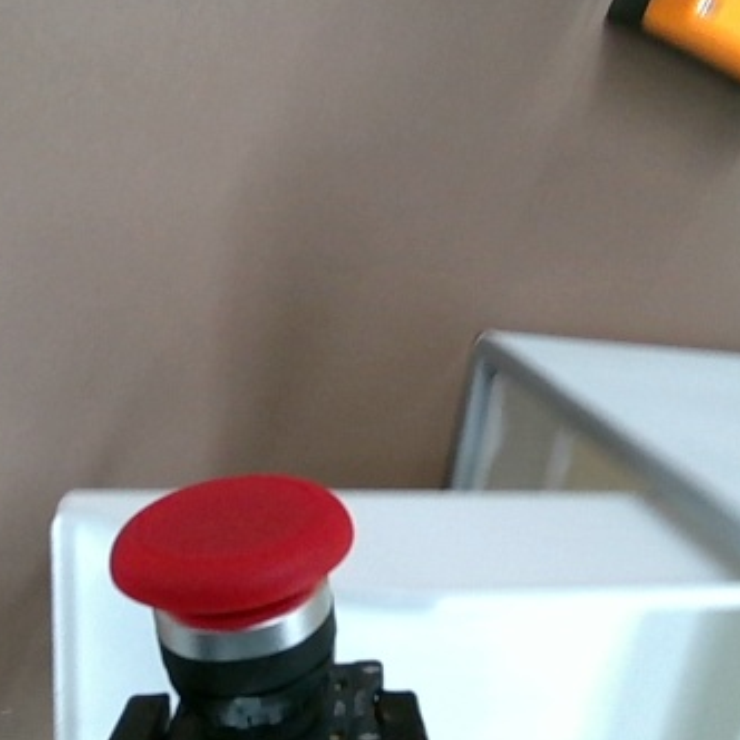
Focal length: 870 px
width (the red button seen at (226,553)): 4 centimeters
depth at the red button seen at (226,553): 14 centimeters
